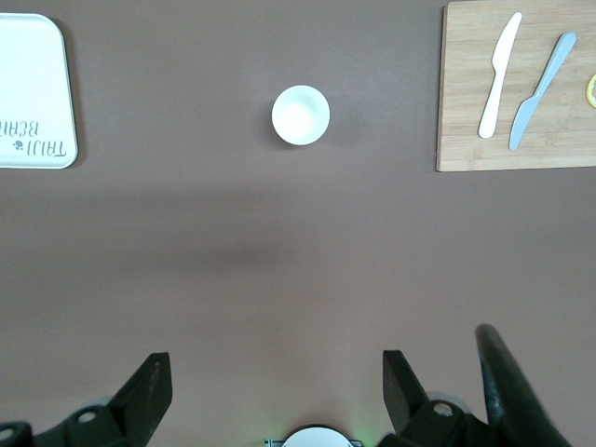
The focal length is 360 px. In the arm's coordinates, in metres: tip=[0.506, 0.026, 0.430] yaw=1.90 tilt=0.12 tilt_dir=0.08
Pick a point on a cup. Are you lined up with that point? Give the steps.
Cup: at (301, 109)
Spot straight below the gripper: (298, 200)
Error right in the picture ≈ 0.006 m
Error up in the picture ≈ 0.138 m
Picture right, in the arm's axes = (cos(yaw), sin(yaw)) = (cos(1.90), sin(1.90)) = (-0.323, 0.946)
Picture up, in the arm's axes = (-sin(yaw), cos(yaw)) = (-0.946, -0.323)
Move = error right × picture right + error up × picture up = 0.006 × (-0.323, 0.946) + 0.138 × (-0.946, -0.323) = (-0.132, -0.039) m
Target = tip + move = (0.506, 0.026) + (-0.132, -0.039) = (0.374, -0.013) m
Length of the move = √((-0.132)² + (-0.039)²) = 0.138 m
Lined up (within 0.02 m)? 0.138 ≥ 0.02, so no
